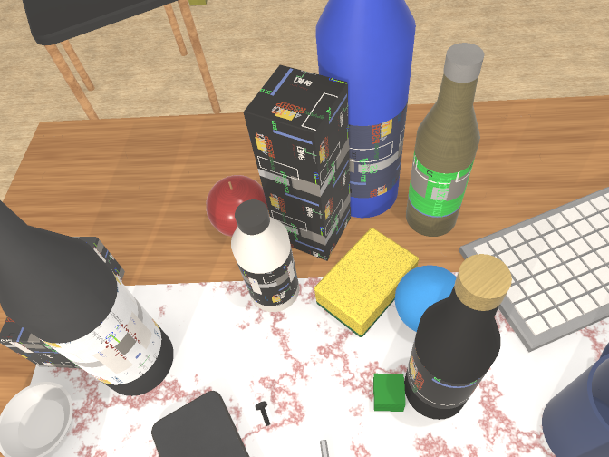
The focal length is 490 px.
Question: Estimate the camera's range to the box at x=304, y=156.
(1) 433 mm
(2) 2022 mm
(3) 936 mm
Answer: (1) 433 mm

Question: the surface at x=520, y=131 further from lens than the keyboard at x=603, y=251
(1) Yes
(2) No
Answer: (1) Yes

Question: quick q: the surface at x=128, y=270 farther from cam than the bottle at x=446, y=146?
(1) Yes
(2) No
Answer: (1) Yes

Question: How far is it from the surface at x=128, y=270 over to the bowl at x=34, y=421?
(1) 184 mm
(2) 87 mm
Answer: (1) 184 mm

